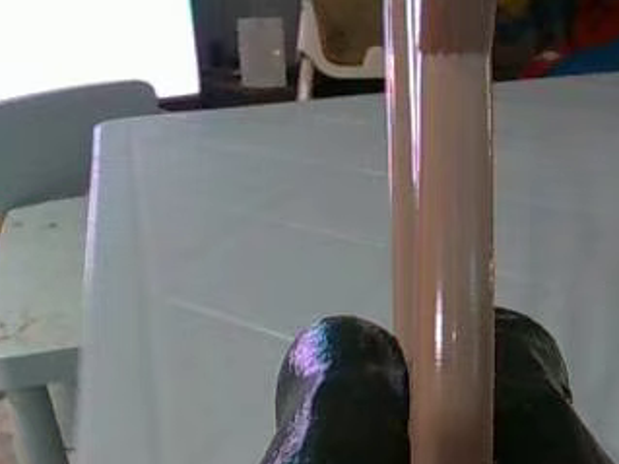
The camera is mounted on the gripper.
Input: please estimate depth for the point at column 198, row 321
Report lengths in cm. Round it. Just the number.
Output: 38
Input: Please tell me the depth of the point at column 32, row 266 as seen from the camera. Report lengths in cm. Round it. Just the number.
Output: 105
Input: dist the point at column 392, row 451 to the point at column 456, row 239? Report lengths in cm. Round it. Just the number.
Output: 2
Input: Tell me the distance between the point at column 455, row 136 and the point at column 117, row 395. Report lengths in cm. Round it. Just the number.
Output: 28
